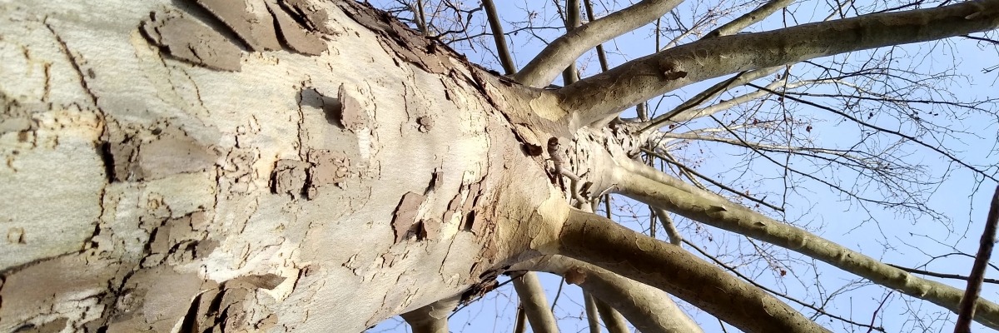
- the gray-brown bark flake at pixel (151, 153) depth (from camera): 0.35 m
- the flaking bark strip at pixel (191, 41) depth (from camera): 0.38 m
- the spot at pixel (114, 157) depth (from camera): 0.34 m
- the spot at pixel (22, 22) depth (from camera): 0.31 m
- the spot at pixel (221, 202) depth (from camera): 0.39 m
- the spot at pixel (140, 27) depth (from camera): 0.36 m
